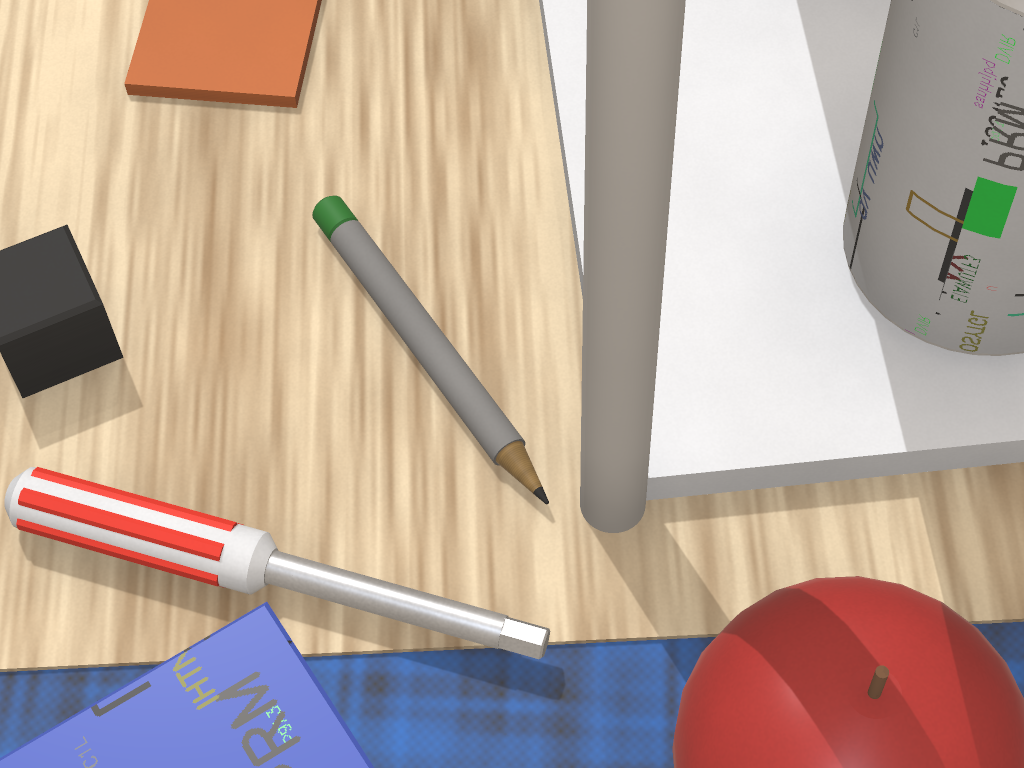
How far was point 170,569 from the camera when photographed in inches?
16.71

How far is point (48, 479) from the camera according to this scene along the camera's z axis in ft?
1.415

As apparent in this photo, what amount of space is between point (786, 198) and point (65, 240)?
0.592 feet

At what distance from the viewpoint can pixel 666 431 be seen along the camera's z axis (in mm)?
438

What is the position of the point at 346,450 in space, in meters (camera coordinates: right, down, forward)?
(-0.040, 0.016, 0.451)

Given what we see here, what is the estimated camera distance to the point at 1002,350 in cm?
44.0

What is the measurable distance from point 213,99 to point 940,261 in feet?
0.675

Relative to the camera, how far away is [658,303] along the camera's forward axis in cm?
36.1

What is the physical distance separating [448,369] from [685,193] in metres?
0.078

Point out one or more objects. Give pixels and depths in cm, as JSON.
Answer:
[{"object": "screwdriver", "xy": [236, 556], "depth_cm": 42.0}]

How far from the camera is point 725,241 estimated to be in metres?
0.466

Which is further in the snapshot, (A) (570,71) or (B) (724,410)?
(A) (570,71)

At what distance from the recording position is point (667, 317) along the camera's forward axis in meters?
0.455

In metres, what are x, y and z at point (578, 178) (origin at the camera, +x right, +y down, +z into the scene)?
(0.017, -0.053, 0.478)

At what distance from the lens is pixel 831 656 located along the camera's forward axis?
1.154ft

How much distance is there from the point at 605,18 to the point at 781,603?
0.134 meters

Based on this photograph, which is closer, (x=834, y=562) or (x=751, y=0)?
(x=834, y=562)

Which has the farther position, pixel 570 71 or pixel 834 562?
pixel 570 71
